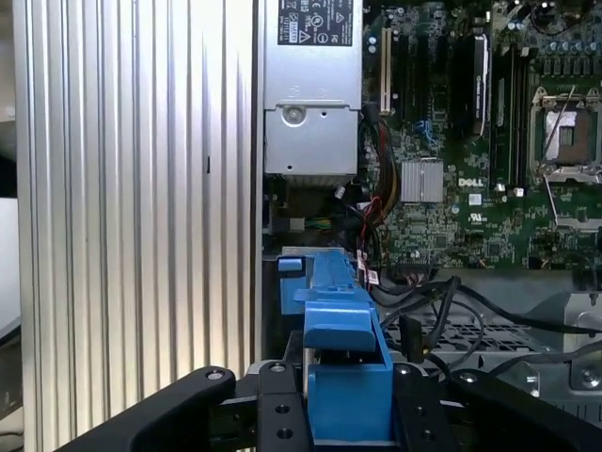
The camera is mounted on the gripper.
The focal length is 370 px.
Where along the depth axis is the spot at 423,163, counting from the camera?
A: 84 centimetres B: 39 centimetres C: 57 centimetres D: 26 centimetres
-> B
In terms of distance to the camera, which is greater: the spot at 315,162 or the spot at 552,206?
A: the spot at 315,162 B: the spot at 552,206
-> B
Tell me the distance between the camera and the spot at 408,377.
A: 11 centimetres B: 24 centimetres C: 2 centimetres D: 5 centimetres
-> A
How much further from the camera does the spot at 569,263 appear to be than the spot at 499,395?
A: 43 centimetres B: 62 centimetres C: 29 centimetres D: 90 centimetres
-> C
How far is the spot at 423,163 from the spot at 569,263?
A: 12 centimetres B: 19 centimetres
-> B
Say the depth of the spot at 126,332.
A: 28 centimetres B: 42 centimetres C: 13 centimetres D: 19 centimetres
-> B
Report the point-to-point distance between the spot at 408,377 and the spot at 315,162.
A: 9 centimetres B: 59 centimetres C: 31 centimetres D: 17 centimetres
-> D
